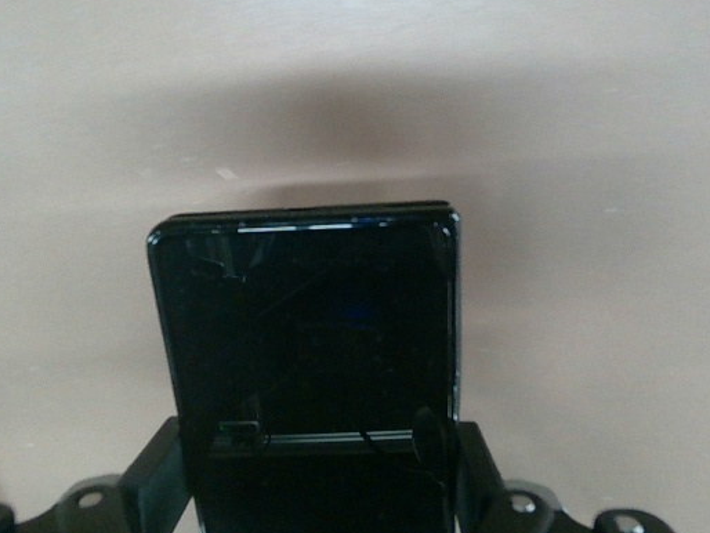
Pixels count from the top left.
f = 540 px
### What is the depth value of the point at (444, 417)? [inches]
Close to 5.2 in.

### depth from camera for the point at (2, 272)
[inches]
Its depth is about 8.2 in.

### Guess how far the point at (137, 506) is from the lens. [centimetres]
Looks like 12.0 cm.

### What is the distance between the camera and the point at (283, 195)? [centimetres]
About 19.3 cm.

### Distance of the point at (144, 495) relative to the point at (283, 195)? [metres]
Looks like 0.107 m.

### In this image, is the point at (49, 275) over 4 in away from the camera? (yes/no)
Yes

